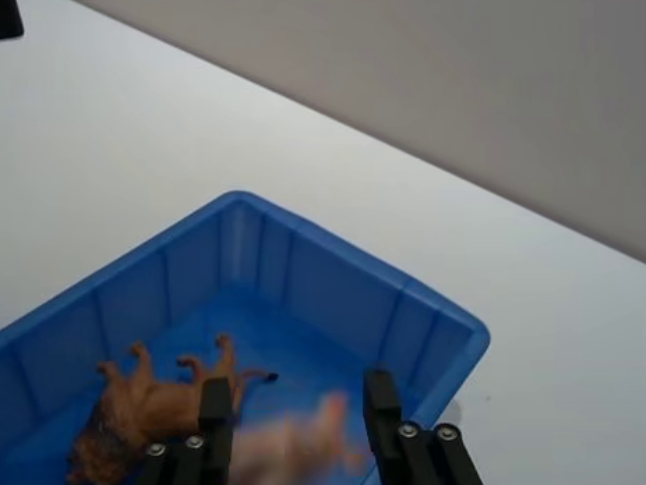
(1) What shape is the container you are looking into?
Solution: It looks rectangular with rounded corners.
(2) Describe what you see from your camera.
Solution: A brown toy lion lies on its side in a blue plastic bin on a white surface, with a blurry pinkish object between the dark gripper fingers.
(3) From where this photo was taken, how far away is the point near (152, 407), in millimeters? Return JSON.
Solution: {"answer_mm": 267}
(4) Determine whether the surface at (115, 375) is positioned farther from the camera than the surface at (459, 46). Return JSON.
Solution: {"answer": false}
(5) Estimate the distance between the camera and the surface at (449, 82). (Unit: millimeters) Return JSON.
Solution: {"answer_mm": 503}
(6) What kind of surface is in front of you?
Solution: It is a plain, smooth white surface, like a tabletop.
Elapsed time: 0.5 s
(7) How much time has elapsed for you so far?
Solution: 0.5 seconds
